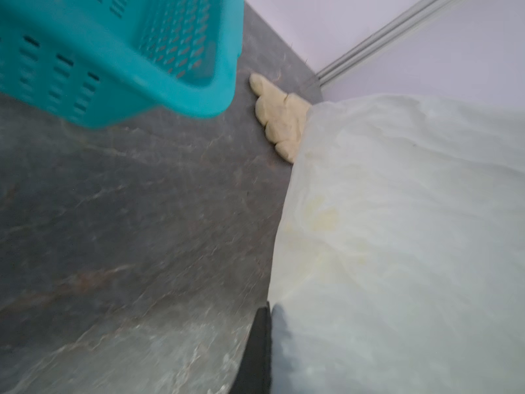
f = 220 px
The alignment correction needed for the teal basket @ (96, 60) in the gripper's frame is 5 cm left and 9 cm up.
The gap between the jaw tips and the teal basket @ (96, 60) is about 11 cm.
